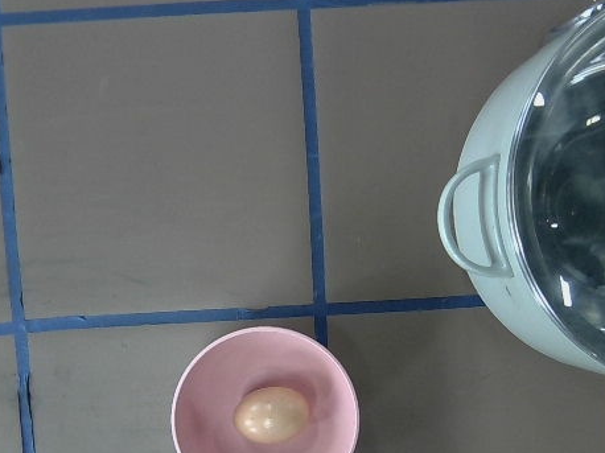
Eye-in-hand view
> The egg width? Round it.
about 6 centimeters
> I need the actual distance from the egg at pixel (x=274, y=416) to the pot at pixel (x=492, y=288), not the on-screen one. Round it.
about 19 centimeters
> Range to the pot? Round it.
about 41 centimeters
